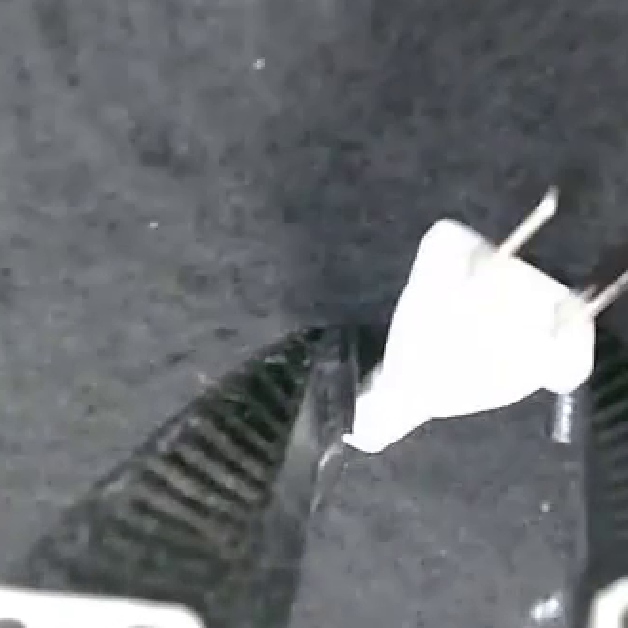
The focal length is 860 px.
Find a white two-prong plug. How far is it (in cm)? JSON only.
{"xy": [480, 326], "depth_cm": 11.1}
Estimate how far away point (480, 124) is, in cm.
9.7
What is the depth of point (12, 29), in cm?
8.9
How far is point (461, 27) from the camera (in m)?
0.090
